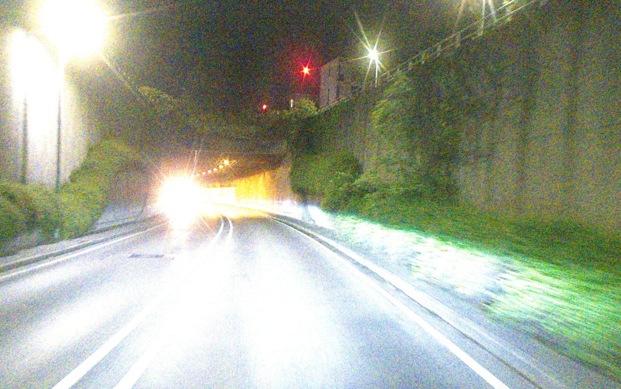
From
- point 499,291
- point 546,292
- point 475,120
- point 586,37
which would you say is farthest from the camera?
point 475,120

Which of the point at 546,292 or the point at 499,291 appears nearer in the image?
the point at 546,292

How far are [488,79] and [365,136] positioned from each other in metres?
13.2

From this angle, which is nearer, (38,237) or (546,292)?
(546,292)

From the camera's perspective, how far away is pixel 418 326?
24.0 ft

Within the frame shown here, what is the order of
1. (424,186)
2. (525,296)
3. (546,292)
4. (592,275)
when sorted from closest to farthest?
(592,275), (546,292), (525,296), (424,186)

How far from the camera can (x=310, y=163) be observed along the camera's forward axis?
34312 millimetres

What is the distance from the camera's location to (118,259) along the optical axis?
541 inches

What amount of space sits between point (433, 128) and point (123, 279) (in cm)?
889

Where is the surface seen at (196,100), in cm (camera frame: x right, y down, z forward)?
(-969, -758, 5130)

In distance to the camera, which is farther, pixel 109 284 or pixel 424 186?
pixel 424 186

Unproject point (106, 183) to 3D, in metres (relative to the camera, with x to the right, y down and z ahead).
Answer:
(-7.78, -0.40, 23.00)

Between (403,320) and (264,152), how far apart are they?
140ft

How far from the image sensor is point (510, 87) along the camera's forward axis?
1124cm

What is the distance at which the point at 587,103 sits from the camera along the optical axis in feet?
27.8

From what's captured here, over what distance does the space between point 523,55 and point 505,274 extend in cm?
496

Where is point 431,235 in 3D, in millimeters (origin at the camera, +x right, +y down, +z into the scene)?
(2097, 677, 10623)

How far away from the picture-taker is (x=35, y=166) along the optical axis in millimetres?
18550

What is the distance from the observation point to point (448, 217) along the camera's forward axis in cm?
1072

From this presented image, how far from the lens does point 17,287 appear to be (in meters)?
9.43

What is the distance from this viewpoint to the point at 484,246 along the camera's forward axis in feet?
27.1

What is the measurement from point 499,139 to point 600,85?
3.49 m

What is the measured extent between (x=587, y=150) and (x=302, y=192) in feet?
97.8
